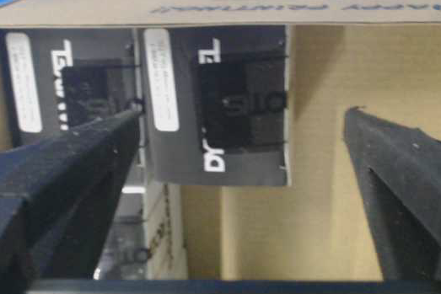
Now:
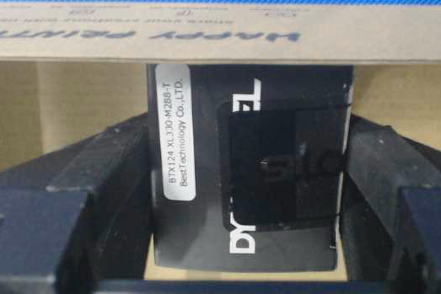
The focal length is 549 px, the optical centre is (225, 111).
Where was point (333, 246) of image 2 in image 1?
moved
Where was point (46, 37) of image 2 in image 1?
[264, 9]
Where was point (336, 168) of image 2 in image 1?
moved
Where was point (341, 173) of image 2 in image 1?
moved
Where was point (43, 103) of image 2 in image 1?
hidden
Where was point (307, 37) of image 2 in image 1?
out of view
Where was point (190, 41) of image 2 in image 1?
[376, 10]
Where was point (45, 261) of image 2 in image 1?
on the gripper
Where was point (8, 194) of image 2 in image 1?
on the gripper
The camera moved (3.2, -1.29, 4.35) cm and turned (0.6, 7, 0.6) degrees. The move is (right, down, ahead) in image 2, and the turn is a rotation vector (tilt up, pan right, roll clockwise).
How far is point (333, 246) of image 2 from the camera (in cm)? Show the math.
In image 1: it moved, so can't triangulate
Depth by eye: about 13.5 cm
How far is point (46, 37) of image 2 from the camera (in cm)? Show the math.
In image 1: (264, 9)
Lens distortion: small
With the camera's turn undone = (264, 9) rotated by (-0.6, -7, -0.6) degrees = (196, 15)
Shift in x = 196 - 46 = 150 px
Pixels from centre = 196 - 225 = -29 px
Depth = (focal length * move right - pixels from centre * move ahead) / shift = (549 * 3.2 - (-29) * 4.35) / 150 = (1756.8 - (-126.15)) / 150 = 1882.95 / 150 = 12.6 cm
